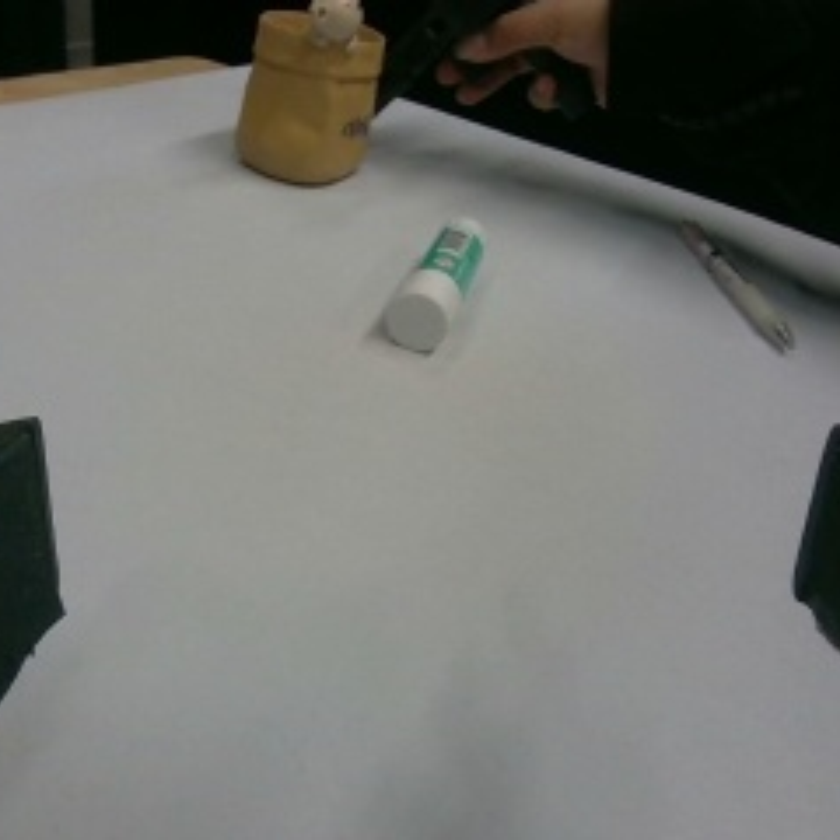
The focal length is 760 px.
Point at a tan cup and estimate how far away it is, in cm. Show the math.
Location: (309, 89)
Edges: (293, 179), (319, 48)
Size in pixels = √((319 − 293)² + (179 − 48)²) = 134 px
Physical size ≈ 6.9 cm
Distance = focal length × physical size / size in pixels = 760 × 6.9 / 134 = 39.1 cm
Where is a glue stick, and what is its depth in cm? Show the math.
Location: (421, 306)
Edges: (414, 270), (464, 295)
Size in pixels = √((464 − 414)² + (295 − 270)²) = 56 px
Physical size ≈ 2.3 cm
Distance = focal length × physical size / size in pixels = 760 × 2.3 / 56 = 31.2 cm
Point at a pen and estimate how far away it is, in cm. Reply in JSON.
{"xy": [743, 292], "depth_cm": 41.2}
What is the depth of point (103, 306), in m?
0.297
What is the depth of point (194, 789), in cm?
15.4
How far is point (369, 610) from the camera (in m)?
0.199
